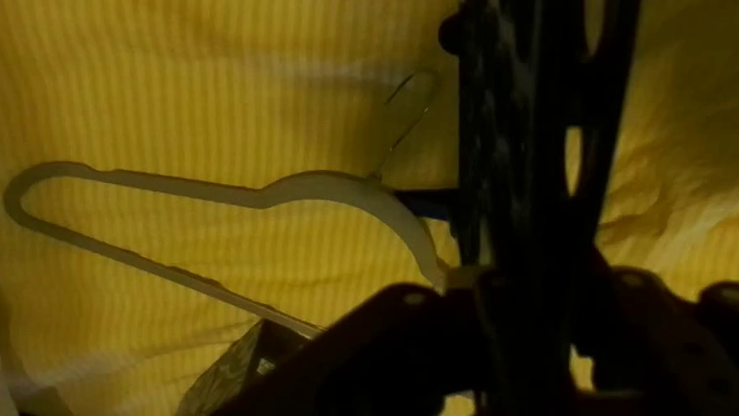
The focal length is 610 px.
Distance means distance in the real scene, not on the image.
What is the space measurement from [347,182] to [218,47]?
11.3 centimetres

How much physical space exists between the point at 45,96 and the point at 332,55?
0.574 ft

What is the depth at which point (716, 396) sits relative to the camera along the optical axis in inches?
3.29

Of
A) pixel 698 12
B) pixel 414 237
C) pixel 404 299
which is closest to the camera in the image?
pixel 404 299

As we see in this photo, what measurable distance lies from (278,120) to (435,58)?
10.4 cm

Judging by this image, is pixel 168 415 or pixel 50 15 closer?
pixel 50 15

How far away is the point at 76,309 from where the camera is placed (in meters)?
0.48

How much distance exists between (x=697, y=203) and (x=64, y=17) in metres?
0.38

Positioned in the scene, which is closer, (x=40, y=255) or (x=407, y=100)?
(x=407, y=100)

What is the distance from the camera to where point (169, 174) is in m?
0.41

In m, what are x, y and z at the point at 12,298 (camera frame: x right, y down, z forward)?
(-0.258, 0.065, 0.473)

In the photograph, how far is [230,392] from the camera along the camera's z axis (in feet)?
1.39

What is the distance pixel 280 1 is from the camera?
33.8 cm

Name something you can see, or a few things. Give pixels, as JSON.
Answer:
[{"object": "pale hanger", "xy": [180, 185]}]

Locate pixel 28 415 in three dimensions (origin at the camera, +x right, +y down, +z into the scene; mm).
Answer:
(-281, 172, 545)

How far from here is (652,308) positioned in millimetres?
112

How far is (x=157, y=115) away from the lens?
1.258 feet

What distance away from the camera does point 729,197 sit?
336mm
